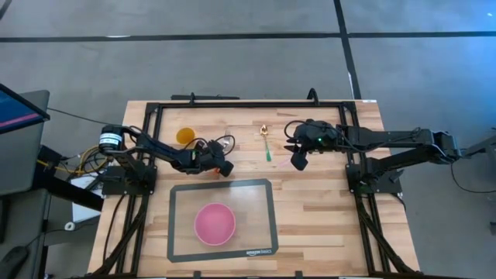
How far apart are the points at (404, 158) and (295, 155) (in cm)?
34.9
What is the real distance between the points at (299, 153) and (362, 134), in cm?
20.0
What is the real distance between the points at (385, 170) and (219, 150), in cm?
59.8
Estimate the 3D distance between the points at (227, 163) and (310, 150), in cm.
31.2
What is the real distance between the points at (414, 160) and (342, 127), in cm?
24.8
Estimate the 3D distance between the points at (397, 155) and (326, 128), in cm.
30.3
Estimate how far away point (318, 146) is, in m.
0.806
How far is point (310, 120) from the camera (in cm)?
88.4
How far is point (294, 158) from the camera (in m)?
0.816
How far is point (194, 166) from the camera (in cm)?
84.1
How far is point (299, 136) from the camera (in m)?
0.793
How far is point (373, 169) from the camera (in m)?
0.884
